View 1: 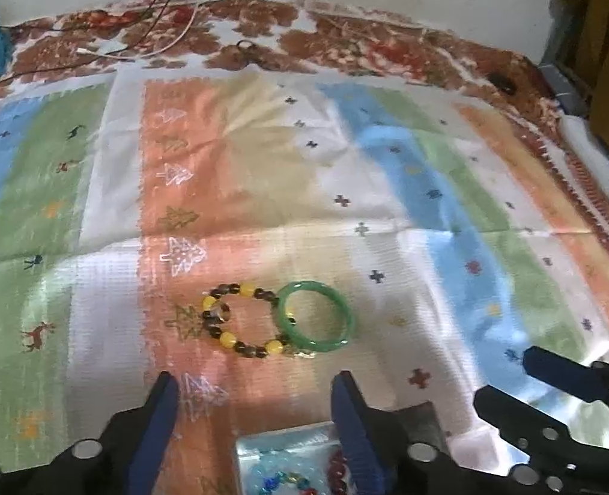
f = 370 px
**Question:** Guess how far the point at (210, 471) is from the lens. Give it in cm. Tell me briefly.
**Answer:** 22.1 cm or so.

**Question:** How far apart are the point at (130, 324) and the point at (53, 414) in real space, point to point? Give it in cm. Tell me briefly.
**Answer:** About 10.2 cm, straight-line.

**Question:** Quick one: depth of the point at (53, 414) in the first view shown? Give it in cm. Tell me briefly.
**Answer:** 20.9 cm.

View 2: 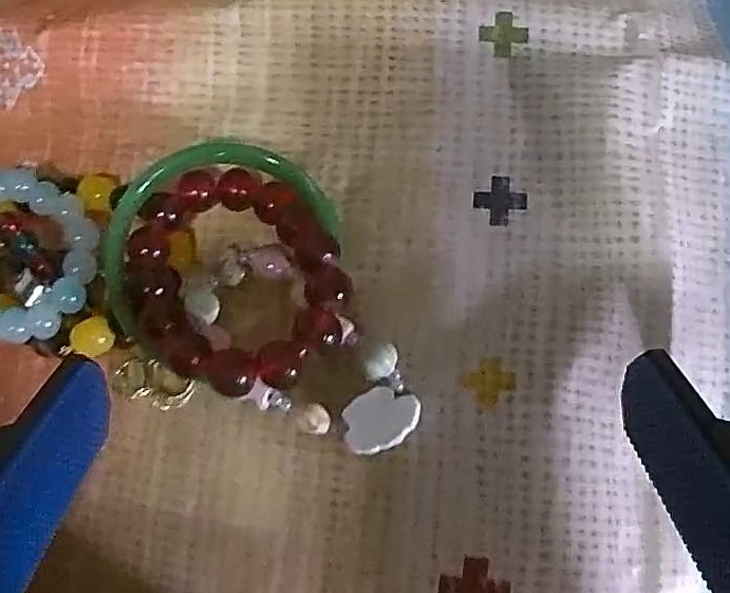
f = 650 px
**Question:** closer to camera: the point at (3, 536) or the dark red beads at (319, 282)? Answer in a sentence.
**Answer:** The point at (3, 536) is nearer the lens.

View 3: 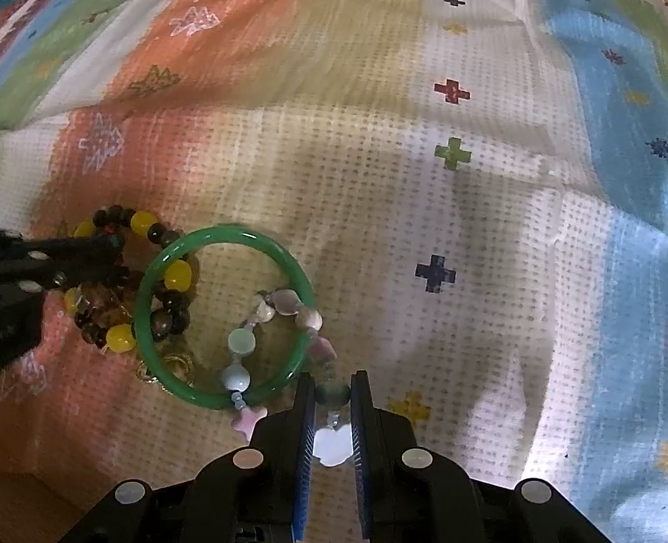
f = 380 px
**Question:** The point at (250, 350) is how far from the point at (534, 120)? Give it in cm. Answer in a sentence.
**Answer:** It comes to 18.6 cm.

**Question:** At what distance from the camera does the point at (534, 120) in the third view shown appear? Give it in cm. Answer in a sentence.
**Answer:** That's 17.9 cm.

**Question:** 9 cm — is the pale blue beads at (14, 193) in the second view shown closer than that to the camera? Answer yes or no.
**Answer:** No.

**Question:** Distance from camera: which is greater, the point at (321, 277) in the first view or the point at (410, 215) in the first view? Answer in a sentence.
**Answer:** It would be the point at (410, 215) in the first view.

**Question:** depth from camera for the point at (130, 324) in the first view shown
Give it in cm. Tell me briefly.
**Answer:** Roughly 28.1 cm from the viewpoint.

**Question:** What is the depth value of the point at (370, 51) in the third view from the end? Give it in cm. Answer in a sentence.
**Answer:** I'd estimate 81.1 cm.

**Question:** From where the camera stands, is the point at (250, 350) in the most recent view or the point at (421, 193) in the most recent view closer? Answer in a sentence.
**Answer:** The point at (250, 350) in the most recent view is nearer the lens.

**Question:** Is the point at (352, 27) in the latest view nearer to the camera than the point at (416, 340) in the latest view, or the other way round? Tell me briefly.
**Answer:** Going with the point at (416, 340) in the latest view.

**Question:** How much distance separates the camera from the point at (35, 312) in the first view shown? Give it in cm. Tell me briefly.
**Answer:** Depth: 25.8 cm.

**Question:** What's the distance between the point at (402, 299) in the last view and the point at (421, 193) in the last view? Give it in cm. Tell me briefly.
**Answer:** Just about 4.8 cm.

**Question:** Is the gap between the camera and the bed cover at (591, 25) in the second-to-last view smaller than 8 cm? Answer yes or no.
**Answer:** No.

